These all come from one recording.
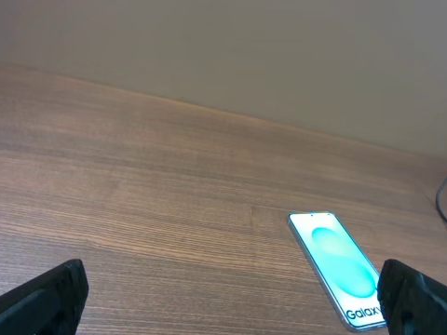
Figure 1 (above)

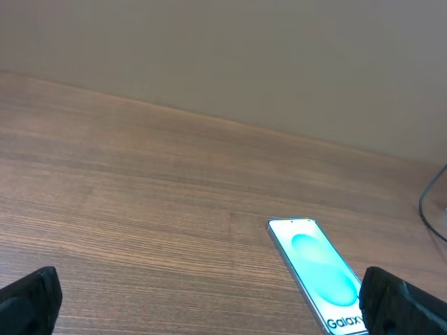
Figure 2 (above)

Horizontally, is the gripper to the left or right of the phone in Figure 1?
Left
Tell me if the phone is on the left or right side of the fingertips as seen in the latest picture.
Right
